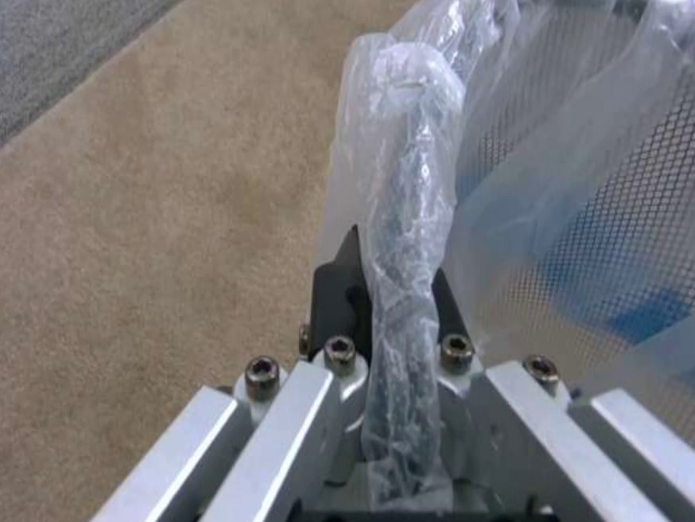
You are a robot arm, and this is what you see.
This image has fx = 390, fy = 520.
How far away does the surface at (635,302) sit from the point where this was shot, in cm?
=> 19.9 cm, roughly.
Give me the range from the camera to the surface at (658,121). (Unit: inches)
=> The surface at (658,121) sits about 6.5 in away.
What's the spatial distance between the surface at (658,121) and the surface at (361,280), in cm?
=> They're about 14.7 cm apart.
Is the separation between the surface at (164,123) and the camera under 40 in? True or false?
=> True.
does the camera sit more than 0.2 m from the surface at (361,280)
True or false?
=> False.
